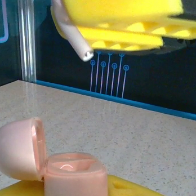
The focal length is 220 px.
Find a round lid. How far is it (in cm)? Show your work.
Pixel: (18, 149)
Endpoints: (19, 120), (19, 179)
Apparent span = 179 − 120 = 59 px
True span ≈ 1.8 cm
Depth = focal length × true span ÷ apparent span = 220 × 1.8 ÷ 59 = 6.7 cm
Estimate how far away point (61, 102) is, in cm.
62.5
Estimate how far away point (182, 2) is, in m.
0.07
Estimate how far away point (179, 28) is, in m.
0.09
